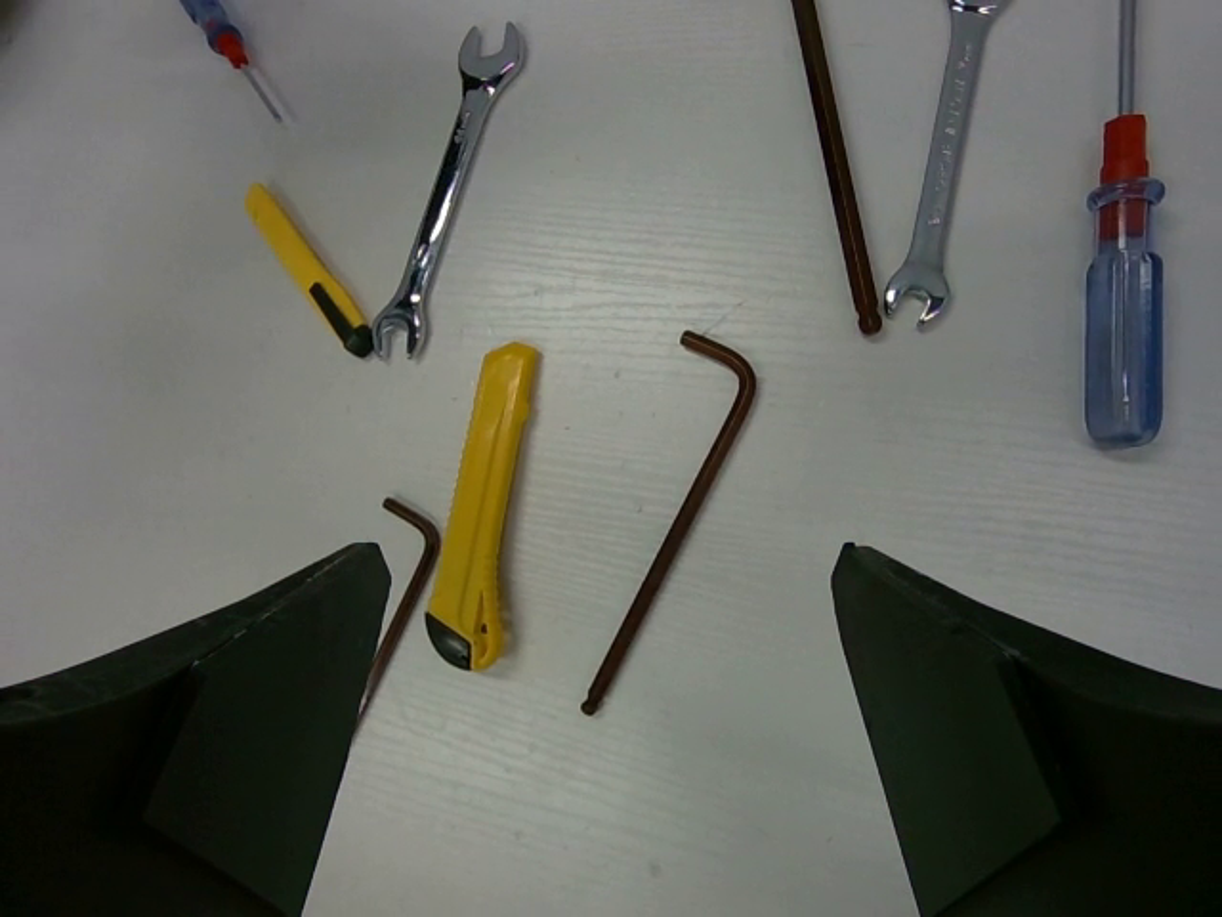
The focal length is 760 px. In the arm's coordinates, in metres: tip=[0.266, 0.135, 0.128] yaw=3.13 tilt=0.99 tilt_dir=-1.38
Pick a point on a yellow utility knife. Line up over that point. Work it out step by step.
Yellow utility knife: pixel (482, 505)
Going straight down, the gripper lands at: (716, 548)
Gap right in the image ~ -0.088 m
Gap up in the image ~ 0.017 m
Image right, in the arm's axes = (cos(yaw), sin(yaw)) = (cos(3.13), sin(3.13)) = (-1.000, 0.012)
Image up, in the arm's axes = (-sin(yaw), cos(yaw)) = (-0.012, -1.000)
Move = gap right * image right + gap up * image up = -0.088 * (-1.000, 0.012) + 0.017 * (-0.012, -1.000) = (0.088, -0.018) m
New position = tip + move = (0.266, 0.135) + (0.088, -0.018) = (0.354, 0.117) m
Distance to move = sqrt(0.088**2 + (-0.018)**2) = 0.090 m
Lined up already (within 0.02 m)? 0.090 >= 0.02, so no
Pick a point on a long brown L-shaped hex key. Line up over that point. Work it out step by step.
Long brown L-shaped hex key: pixel (680, 526)
Going straight down, the gripper lands at: (716, 548)
Gap right in the image ~ -0.012 m
Gap up in the image ~ 0.008 m
Image right, in the arm's axes = (cos(yaw), sin(yaw)) = (cos(3.13), sin(3.13)) = (-1.000, 0.012)
Image up, in the arm's axes = (-sin(yaw), cos(yaw)) = (-0.012, -1.000)
Move = gap right * image right + gap up * image up = -0.012 * (-1.000, 0.012) + 0.008 * (-0.012, -1.000) = (0.012, -0.008) m
New position = tip + move = (0.266, 0.135) + (0.012, -0.008) = (0.278, 0.127) m
Distance to move = sqrt(0.012**2 + (-0.008)**2) = 0.014 m
Lined up already (within 0.02 m)? 0.014 < 0.02, so yes
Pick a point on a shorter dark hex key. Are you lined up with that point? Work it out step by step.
Shorter dark hex key: pixel (417, 587)
Going straight down, the gripper lands at: (716, 548)
Gap right in the image ~ -0.122 m
Gap up in the image ~ -0.015 m
Image right, in the arm's axes = (cos(yaw), sin(yaw)) = (cos(3.13), sin(3.13)) = (-1.000, 0.012)
Image up, in the arm's axes = (-sin(yaw), cos(yaw)) = (-0.012, -1.000)
Move = gap right * image right + gap up * image up = -0.122 * (-1.000, 0.012) + (-0.015) * (-0.012, -1.000) = (0.122, 0.014) m
New position = tip + move = (0.266, 0.135) + (0.122, 0.014) = (0.388, 0.149) m
Distance to move = sqrt(0.122**2 + 0.014**2) = 0.123 m
Lined up (within 0.02 m)? 0.123 >= 0.02, so no
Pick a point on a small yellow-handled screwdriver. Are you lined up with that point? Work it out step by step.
Small yellow-handled screwdriver: pixel (302, 258)
Going straight down, the gripper lands at: (716, 548)
Gap right in the image ~ -0.177 m
Gap up in the image ~ 0.126 m
Image right, in the arm's axes = (cos(yaw), sin(yaw)) = (cos(3.13), sin(3.13)) = (-1.000, 0.012)
Image up, in the arm's axes = (-sin(yaw), cos(yaw)) = (-0.012, -1.000)
Move = gap right * image right + gap up * image up = -0.177 * (-1.000, 0.012) + 0.126 * (-0.012, -1.000) = (0.175, -0.128) m
New position = tip + move = (0.266, 0.135) + (0.175, -0.128) = (0.441, 0.007) m
Distance to move = sqrt(0.175**2 + (-0.128)**2) = 0.217 m
Lined up (within 0.02 m)? 0.217 >= 0.02, so no
